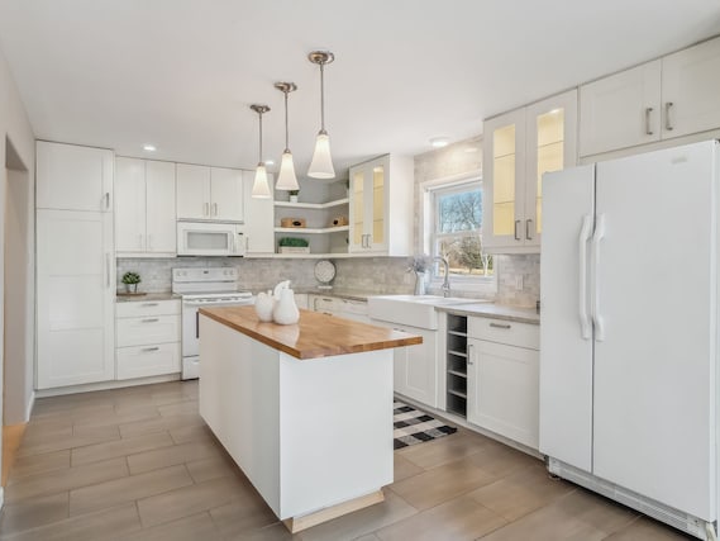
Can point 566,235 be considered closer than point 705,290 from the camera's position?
No

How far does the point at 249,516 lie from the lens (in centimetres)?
216

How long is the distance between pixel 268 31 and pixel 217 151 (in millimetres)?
2475

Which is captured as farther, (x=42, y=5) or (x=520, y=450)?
(x=520, y=450)

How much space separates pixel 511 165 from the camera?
10.8 feet

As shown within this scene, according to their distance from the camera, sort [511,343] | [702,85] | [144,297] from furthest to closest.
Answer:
[144,297] > [511,343] > [702,85]

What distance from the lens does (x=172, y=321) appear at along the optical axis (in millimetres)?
4591

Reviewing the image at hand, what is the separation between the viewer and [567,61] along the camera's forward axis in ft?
8.14

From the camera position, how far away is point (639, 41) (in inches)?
89.1

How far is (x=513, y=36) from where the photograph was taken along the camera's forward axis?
2208 millimetres

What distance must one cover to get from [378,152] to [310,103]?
57.5 inches

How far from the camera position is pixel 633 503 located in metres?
2.20

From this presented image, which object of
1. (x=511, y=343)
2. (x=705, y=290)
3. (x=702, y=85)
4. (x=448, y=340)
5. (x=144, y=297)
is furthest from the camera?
(x=144, y=297)

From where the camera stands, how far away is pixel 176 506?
7.39ft

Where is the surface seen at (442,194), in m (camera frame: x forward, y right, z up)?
(4.39, 0.80, 0.74)

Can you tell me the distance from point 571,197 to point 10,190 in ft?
13.1

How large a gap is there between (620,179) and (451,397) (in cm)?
202

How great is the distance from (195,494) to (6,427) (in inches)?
79.6

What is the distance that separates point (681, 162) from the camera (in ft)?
6.53

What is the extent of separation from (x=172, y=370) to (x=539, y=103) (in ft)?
13.5

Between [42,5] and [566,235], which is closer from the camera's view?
[42,5]

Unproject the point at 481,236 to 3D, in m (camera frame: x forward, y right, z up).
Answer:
(3.66, 0.99, 0.28)

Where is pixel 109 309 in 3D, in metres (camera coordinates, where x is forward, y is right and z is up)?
(4.28, -2.42, -0.38)
